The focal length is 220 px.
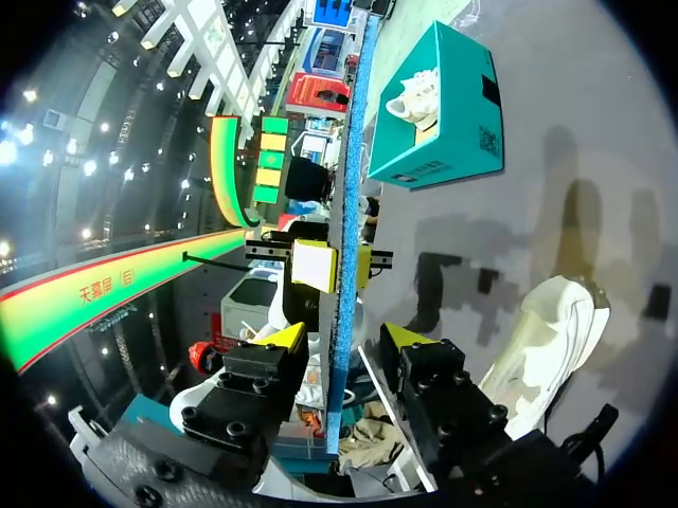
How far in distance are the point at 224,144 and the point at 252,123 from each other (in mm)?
1573

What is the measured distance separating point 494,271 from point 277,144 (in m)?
8.06

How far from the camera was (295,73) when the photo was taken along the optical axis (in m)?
6.03

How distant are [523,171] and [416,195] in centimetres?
36.8

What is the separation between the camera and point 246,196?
7.35 metres

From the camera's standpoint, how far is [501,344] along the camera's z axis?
244 mm

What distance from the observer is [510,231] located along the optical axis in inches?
10.68

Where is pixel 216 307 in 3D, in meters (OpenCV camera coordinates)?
(-4.325, 2.174, 6.551)

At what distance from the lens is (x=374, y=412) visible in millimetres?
1335

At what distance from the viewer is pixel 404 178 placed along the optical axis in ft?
1.72

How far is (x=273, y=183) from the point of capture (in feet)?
24.38

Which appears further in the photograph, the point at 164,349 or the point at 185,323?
the point at 185,323

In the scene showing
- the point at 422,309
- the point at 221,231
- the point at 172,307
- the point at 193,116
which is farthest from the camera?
the point at 221,231

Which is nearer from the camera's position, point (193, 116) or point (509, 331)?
point (509, 331)

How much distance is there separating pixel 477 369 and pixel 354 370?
3.826 feet

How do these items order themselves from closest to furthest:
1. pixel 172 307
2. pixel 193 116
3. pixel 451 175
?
pixel 451 175 < pixel 193 116 < pixel 172 307

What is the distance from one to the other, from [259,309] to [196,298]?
10.622ft

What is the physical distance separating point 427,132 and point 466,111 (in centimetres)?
30.9

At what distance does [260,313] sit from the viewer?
16.247ft

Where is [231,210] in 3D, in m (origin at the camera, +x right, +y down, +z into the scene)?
(-3.865, -1.160, 7.000)

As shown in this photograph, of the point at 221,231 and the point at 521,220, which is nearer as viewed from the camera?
the point at 521,220

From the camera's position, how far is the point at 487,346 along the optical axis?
0.27 m

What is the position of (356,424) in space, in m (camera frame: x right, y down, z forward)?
(0.101, 1.428, 1.337)
